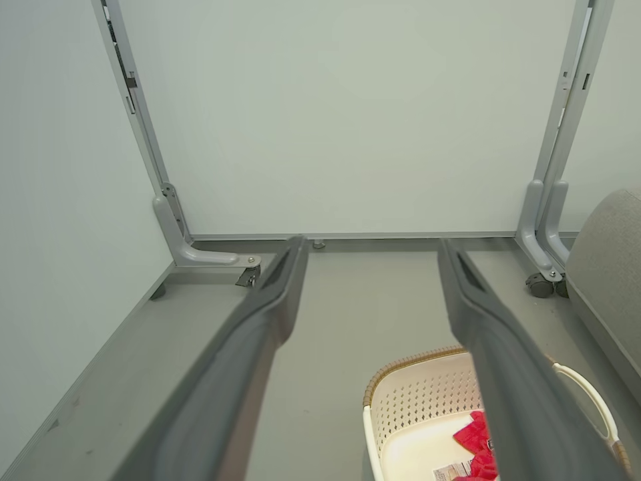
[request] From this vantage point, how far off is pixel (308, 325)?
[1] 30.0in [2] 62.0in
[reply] [1]
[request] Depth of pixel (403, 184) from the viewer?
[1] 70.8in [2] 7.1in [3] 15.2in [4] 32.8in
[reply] [4]
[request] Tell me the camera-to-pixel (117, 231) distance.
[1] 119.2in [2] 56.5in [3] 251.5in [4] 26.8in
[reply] [4]
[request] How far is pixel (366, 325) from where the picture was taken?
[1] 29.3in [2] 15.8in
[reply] [1]
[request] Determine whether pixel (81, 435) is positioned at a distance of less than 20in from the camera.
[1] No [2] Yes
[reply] [1]
